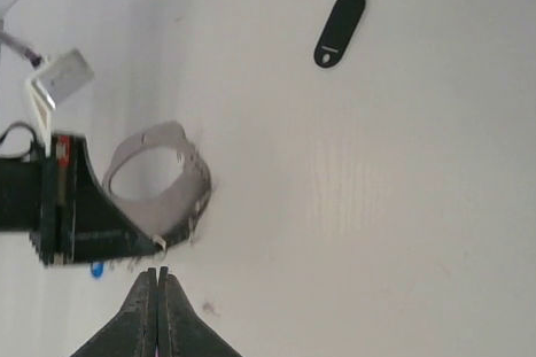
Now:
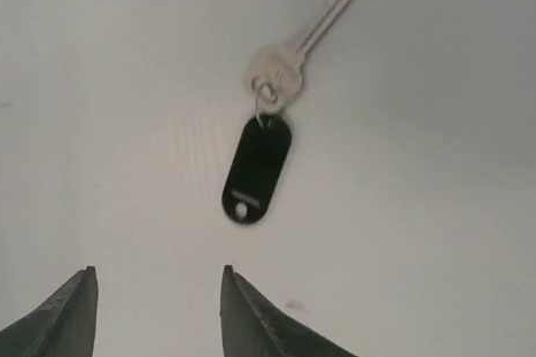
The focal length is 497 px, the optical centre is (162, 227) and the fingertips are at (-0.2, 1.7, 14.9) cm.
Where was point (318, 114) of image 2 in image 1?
out of view
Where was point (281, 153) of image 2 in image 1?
[358, 17]
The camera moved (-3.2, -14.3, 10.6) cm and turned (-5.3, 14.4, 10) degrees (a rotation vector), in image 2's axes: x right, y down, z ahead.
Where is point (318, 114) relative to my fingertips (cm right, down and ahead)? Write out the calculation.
In image 1: out of view, so can't triangulate
Depth ≈ 19.4 cm
Right of the camera = (x - centre x) * depth / focal length = (318 - 162) * 19.4 / 497 = 6.1 cm
Down from the camera = (y - centre y) * depth / focal length = (114 - 227) * 19.4 / 497 = -4.4 cm
From the fingertips = (right, down, depth) - fingertips = (6.1, -4.4, 19.4) - (-0.2, 1.7, 14.9) = (6.3, -6.1, 4.5) cm
If I closed now, would that point be between the fingertips? no
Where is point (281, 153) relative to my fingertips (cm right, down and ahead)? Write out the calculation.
In image 1: (358, 17)
Lens distortion: small
Without the rotation = (358, 17) rotated by (5.3, -14.4, -10) degrees = (188, -46)
Parallax in y = -46 - 153 = -199 px
Pixels from centre = -46 - 227 = -273 px
Depth = (focal length * move down - pixels from centre * move ahead) / parallax = (497 * (-14.3) - (-273) * 10.6) / (-199) = (-7107.1 - (-2893.8)) / (-199) = -4213.3 / (-199) = 21.2 cm
Right of the camera = (x - centre x) * depth / focal length = (281 - 162) * 21.2 / 497 = 5.1 cm
Down from the camera = (y - centre y) * depth / focal length = (153 - 227) * 21.2 / 497 = -3.2 cm
From the fingertips = (right, down, depth) - fingertips = (5.1, -3.2, 21.2) - (-0.2, 1.7, 14.9) = (5.3, -4.9, 6.3) cm
If I closed now, would that point be between the fingertips? no
